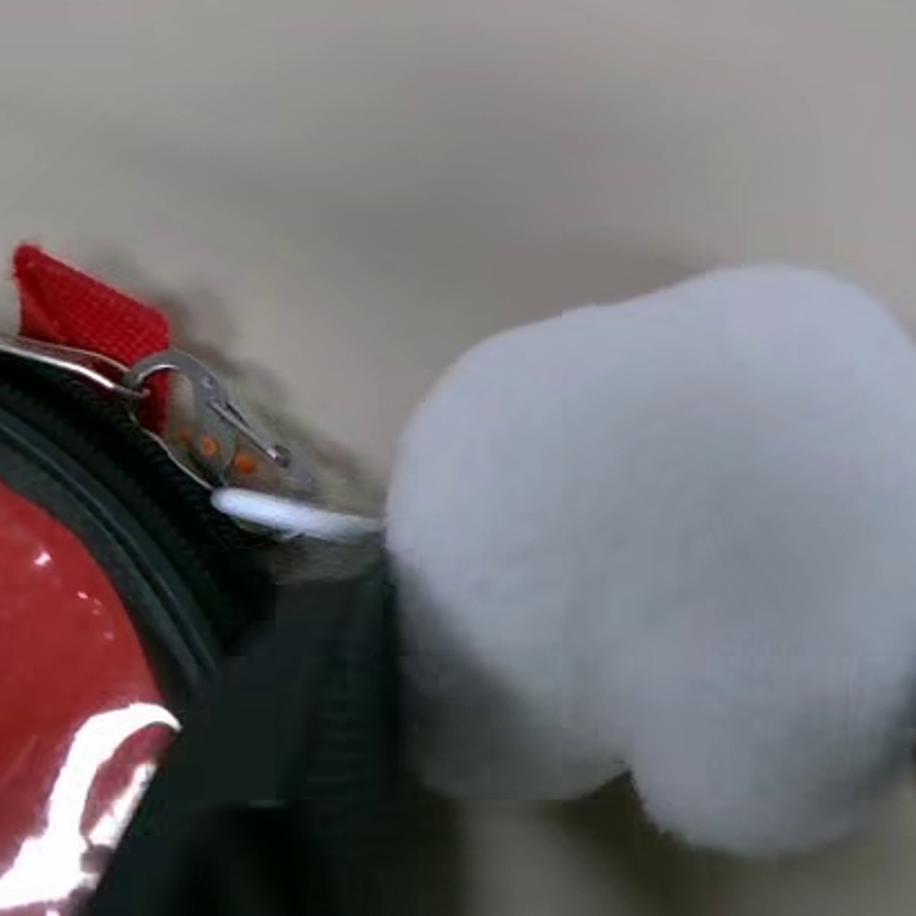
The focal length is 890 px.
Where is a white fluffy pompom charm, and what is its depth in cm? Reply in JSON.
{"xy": [693, 531], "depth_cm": 7.6}
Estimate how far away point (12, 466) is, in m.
0.107
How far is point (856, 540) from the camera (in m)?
0.074
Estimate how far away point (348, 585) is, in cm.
8.0
